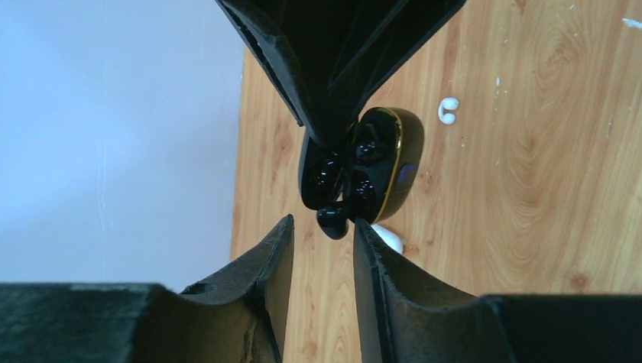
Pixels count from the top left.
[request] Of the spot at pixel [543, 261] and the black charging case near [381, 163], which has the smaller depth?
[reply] The black charging case near [381, 163].
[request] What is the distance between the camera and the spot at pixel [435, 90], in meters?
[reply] 0.37 m.
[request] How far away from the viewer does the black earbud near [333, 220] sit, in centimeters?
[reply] 14 cm.
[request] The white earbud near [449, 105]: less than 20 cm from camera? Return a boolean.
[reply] False
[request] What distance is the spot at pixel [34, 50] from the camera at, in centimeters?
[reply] 46 cm.
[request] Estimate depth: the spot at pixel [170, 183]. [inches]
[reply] 24 in.
